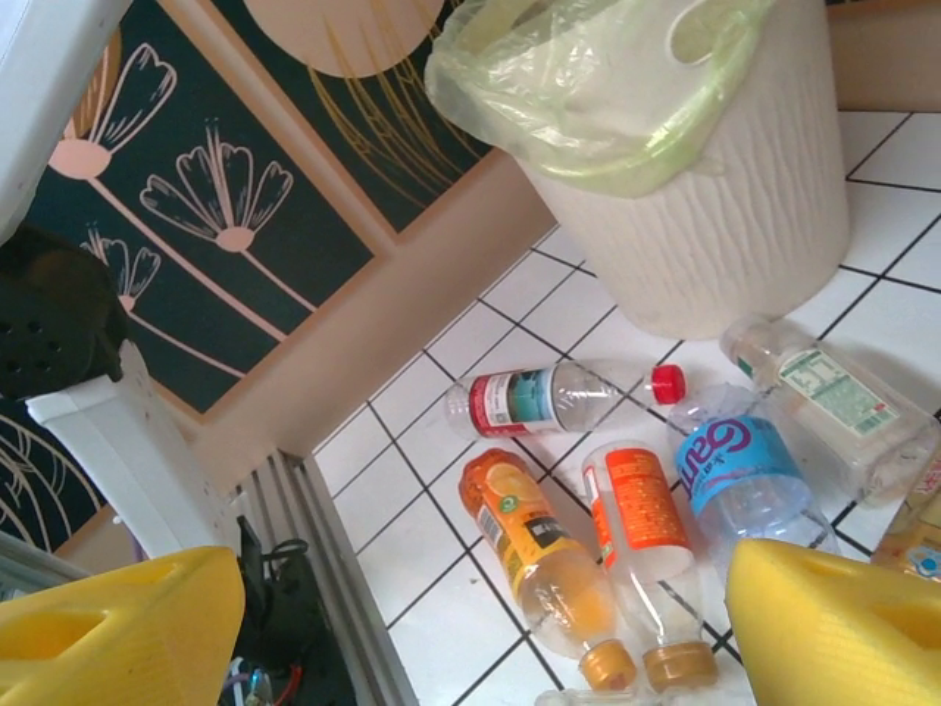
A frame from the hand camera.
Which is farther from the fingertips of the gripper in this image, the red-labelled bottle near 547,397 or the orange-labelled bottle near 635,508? red-labelled bottle
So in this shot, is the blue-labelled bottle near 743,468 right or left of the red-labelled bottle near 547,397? right
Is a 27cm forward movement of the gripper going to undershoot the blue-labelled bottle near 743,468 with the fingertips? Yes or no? No.
